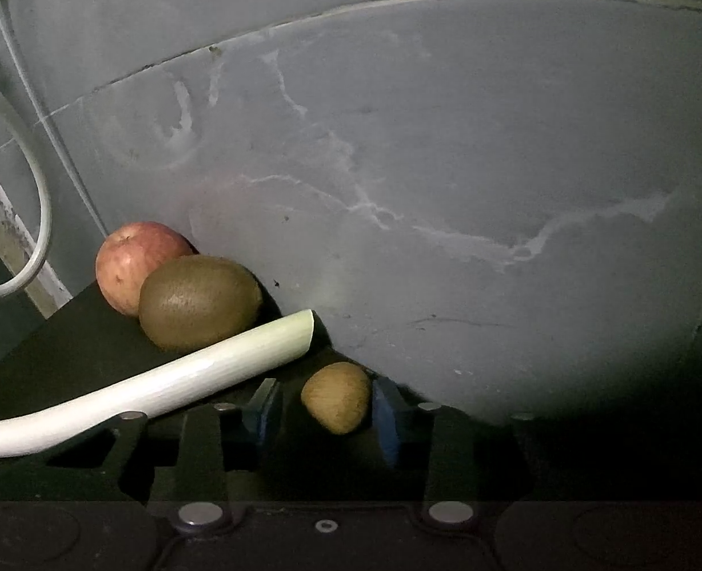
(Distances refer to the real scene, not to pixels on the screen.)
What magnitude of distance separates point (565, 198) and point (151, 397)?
181 millimetres

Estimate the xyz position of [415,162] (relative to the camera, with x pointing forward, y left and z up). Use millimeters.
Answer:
(101, -16, 30)

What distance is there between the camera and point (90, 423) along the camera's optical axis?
17.1 centimetres

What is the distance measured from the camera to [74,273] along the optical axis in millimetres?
515

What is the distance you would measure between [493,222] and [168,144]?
6.51 inches

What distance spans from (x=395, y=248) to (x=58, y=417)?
184mm

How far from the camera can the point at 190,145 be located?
0.176 metres

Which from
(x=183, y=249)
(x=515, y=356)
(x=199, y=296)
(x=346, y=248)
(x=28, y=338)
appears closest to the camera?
(x=515, y=356)

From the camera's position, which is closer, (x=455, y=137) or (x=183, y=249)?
(x=455, y=137)

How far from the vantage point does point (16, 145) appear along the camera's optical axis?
0.397m

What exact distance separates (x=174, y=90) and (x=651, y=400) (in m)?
0.201

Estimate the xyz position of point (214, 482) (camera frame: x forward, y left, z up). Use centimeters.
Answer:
(6.4, 2.3, -3.3)

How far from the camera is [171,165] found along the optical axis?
20.5 cm

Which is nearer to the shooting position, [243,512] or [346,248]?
[243,512]

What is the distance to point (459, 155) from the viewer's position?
9.1 cm

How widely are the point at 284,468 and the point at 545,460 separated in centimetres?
11.4

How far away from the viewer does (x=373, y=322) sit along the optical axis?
164 mm

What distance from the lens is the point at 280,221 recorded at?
0.540 ft

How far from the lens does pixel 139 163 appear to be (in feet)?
0.787

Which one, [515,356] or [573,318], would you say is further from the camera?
[515,356]

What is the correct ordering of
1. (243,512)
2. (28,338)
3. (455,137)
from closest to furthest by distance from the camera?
(243,512), (455,137), (28,338)

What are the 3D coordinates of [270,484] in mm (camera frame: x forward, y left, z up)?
(153, 31, -78)

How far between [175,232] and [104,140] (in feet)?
0.346
